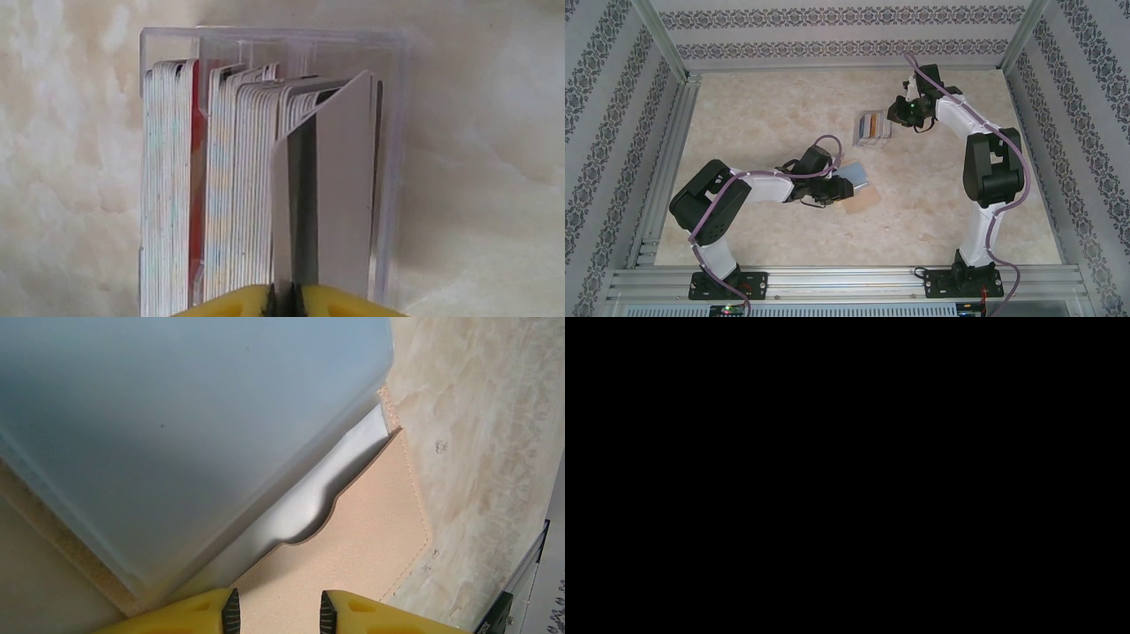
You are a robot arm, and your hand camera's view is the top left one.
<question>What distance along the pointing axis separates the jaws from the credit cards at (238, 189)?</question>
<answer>4.0 cm</answer>
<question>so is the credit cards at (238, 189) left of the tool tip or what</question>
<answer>Yes</answer>
